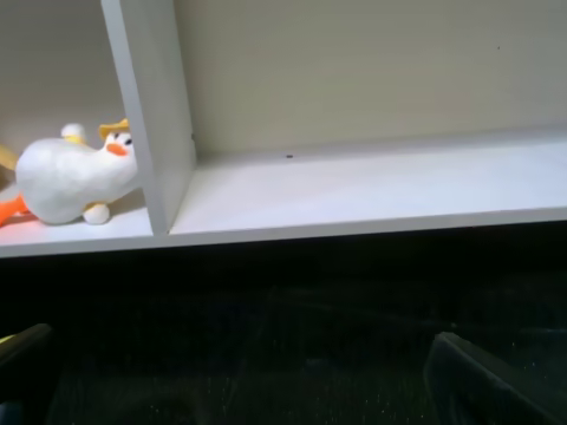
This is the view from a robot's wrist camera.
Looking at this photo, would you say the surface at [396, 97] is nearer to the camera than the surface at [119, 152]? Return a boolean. false
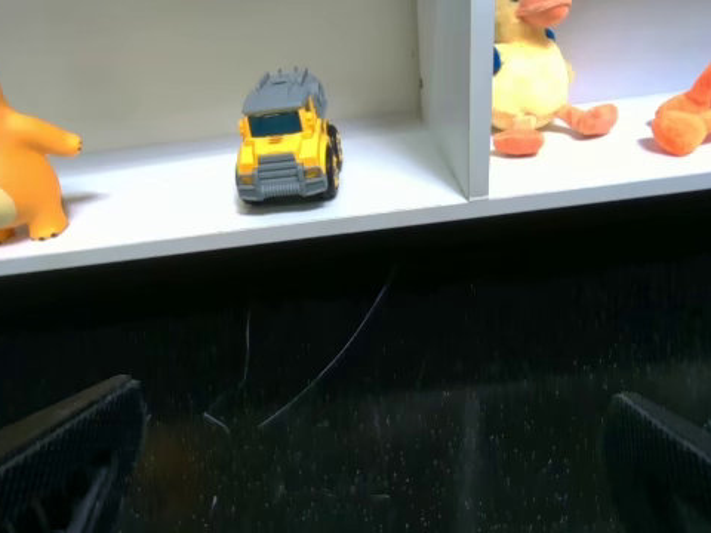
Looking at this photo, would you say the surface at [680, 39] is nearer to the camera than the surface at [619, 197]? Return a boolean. false
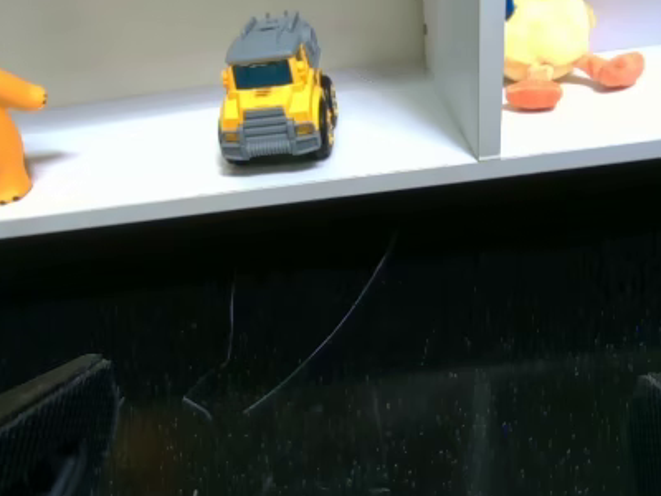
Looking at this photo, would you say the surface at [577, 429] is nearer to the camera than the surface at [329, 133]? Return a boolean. true
